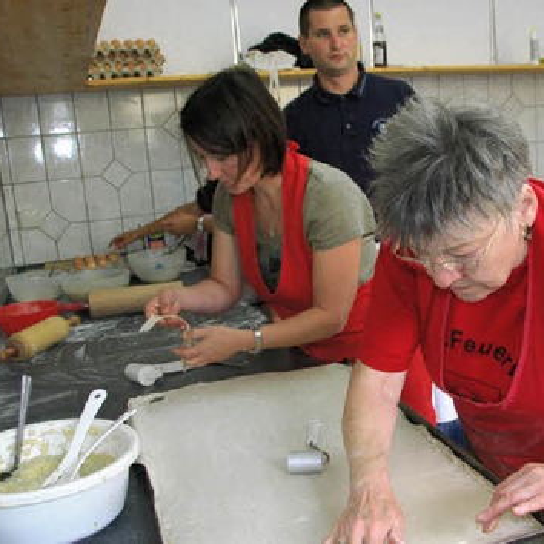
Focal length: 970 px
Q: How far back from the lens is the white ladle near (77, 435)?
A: 1.71 metres
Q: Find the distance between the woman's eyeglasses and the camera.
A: 1.62 metres
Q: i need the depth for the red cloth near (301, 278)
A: 2.35 metres
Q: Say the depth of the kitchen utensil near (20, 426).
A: 1.70 metres
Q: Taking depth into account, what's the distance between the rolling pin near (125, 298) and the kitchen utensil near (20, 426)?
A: 1.15 metres
